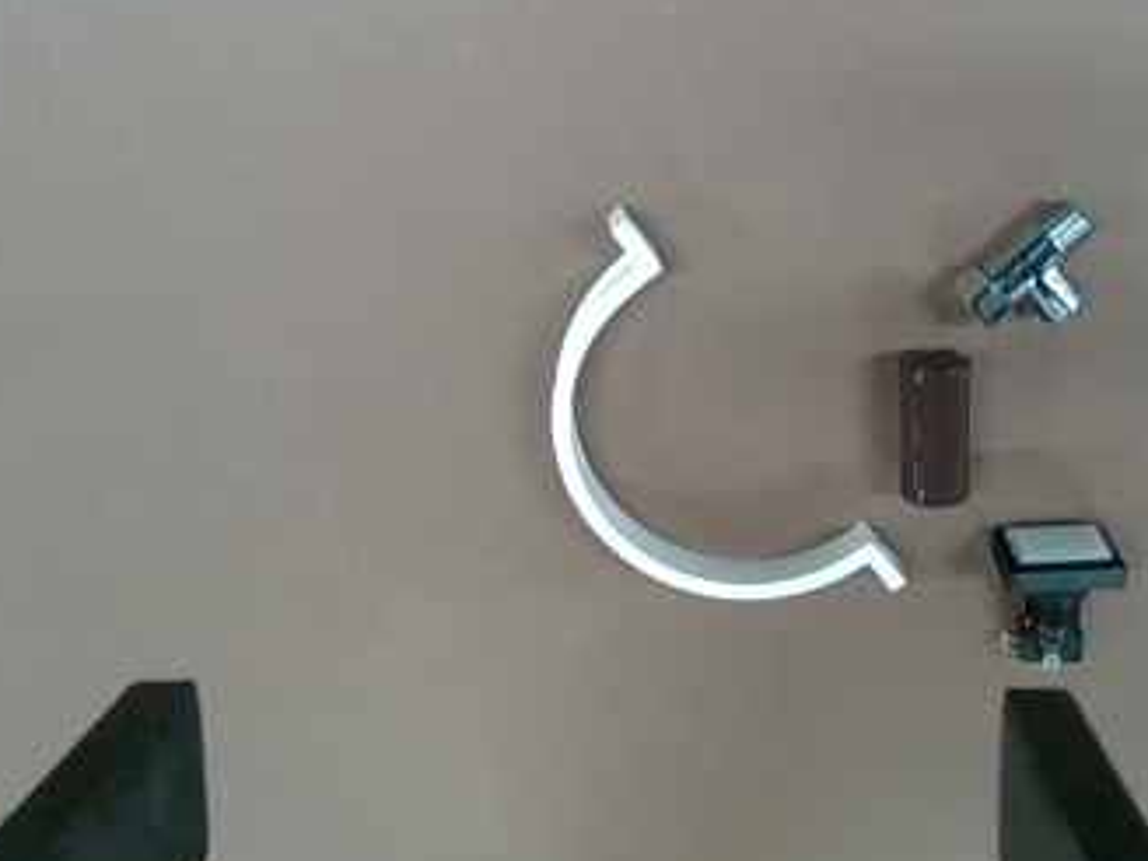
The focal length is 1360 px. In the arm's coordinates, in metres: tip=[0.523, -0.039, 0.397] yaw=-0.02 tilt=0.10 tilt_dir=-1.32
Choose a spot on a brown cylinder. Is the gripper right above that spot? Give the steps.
Brown cylinder: pixel (936, 376)
Spot straight below the gripper: (634, 231)
Gap right in the image ~ 0.120 m
Gap up in the image ~ -0.061 m
Image right, in the arm's axes = (cos(yaw), sin(yaw)) = (cos(-0.02), sin(-0.02)) = (1.000, -0.020)
Image up, in the arm's axes = (-sin(yaw), cos(yaw)) = (0.020, 1.000)
Move = gap right * image right + gap up * image up = 0.120 * (1.000, -0.020) + (-0.061) * (0.020, 1.000) = (0.119, -0.063) m
Target = tip + move = (0.523, -0.039) + (0.119, -0.063) = (0.642, -0.102) m
Distance to move = sqrt(0.119**2 + (-0.063)**2) = 0.135 m
Lined up (within 0.02 m)? 0.135 >= 0.02, so no
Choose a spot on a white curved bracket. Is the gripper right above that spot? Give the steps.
White curved bracket: pixel (719, 579)
Spot straight below the gripper: (634, 231)
Gap right in the image ~ 0.032 m
Gap up in the image ~ -0.150 m
Image right, in the arm's axes = (cos(yaw), sin(yaw)) = (cos(-0.02), sin(-0.02)) = (1.000, -0.020)
Image up, in the arm's axes = (-sin(yaw), cos(yaw)) = (0.020, 1.000)
Move = gap right * image right + gap up * image up = 0.032 * (1.000, -0.020) + (-0.150) * (0.020, 1.000) = (0.029, -0.151) m
Target = tip + move = (0.523, -0.039) + (0.029, -0.151) = (0.552, -0.190) m
Distance to move = sqrt(0.029**2 + (-0.151)**2) = 0.154 m
Lined up (within 0.02 m)? 0.154 >= 0.02, so no
